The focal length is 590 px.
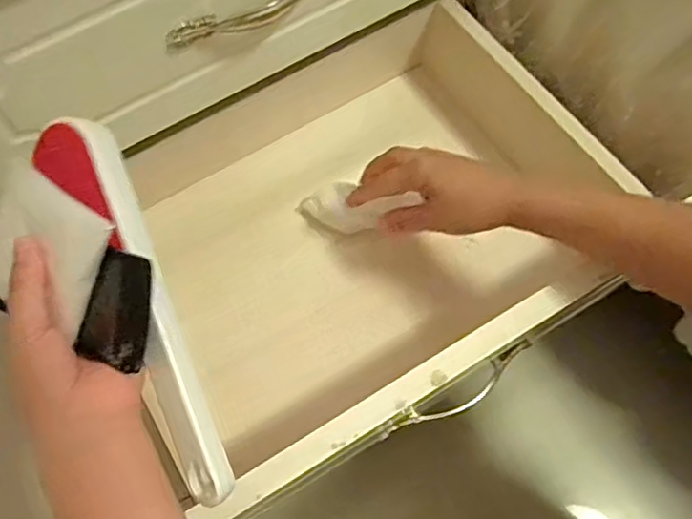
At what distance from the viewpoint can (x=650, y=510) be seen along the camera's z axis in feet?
2.031

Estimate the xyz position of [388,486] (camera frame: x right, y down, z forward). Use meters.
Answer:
(0.044, 0.250, 0.656)

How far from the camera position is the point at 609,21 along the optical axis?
0.499m

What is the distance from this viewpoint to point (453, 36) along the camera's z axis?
571 millimetres

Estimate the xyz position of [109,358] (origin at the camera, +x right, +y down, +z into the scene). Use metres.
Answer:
(-0.146, 0.061, 0.346)

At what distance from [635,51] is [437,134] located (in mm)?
182

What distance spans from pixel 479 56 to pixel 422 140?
98mm

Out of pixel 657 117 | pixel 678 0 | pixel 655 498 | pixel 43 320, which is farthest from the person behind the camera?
pixel 655 498

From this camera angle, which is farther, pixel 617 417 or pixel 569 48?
pixel 617 417

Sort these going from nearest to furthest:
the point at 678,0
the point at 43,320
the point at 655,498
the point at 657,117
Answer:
the point at 43,320
the point at 678,0
the point at 657,117
the point at 655,498

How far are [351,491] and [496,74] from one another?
449 mm

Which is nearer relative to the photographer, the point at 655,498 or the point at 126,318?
the point at 126,318

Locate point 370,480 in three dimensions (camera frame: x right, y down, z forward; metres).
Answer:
(0.024, 0.245, 0.657)

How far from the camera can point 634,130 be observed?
1.727 ft

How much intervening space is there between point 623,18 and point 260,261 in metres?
0.350

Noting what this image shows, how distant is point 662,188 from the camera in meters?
0.537

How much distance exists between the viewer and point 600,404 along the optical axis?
0.662m

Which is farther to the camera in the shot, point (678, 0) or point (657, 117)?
point (657, 117)

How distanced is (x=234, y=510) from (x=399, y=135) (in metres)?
0.409

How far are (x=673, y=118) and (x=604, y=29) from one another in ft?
0.290

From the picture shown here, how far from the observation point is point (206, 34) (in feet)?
1.294

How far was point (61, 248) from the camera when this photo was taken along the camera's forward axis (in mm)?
343

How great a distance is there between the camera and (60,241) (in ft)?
1.123
